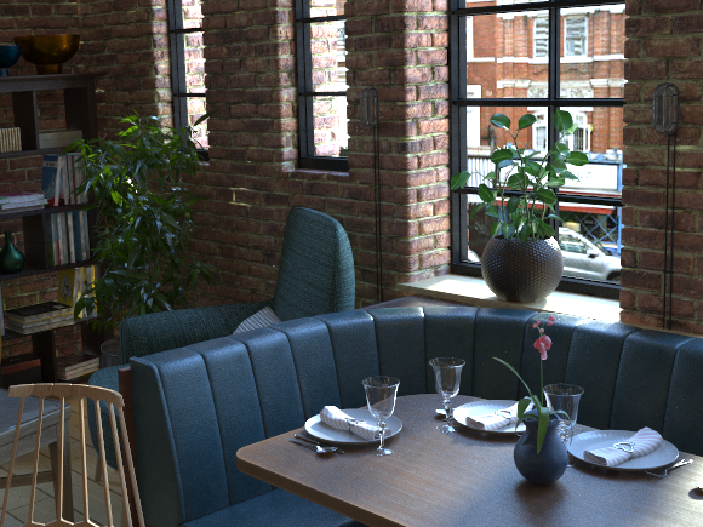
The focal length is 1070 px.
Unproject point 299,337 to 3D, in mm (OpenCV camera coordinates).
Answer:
(-169, 241, 3492)

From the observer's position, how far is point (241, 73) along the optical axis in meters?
4.70

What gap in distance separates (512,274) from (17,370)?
2.75 metres

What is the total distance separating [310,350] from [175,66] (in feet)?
7.41

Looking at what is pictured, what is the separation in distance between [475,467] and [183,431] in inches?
35.3

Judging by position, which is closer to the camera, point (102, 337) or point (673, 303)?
point (673, 303)

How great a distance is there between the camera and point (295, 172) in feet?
14.9

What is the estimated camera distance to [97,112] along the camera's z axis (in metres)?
5.57

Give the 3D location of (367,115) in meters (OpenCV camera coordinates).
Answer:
(0.06, -0.56, 4.10)

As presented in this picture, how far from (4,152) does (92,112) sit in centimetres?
52

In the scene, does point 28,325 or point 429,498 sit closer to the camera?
point 429,498

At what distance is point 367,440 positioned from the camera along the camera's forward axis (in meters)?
2.92

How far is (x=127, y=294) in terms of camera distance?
4.74m

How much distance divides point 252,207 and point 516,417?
206 centimetres

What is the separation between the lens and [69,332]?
5771 mm

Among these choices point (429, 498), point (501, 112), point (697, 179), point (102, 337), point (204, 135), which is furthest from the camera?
point (102, 337)

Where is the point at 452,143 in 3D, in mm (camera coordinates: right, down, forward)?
(389, -469, 4222)

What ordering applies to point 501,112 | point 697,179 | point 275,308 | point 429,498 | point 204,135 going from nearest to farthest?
point 429,498, point 697,179, point 501,112, point 275,308, point 204,135

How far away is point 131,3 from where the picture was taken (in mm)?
5197

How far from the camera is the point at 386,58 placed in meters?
4.06

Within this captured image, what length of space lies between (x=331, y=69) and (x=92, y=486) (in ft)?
6.53

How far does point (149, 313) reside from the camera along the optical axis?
15.0 feet

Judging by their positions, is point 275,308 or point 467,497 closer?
point 467,497
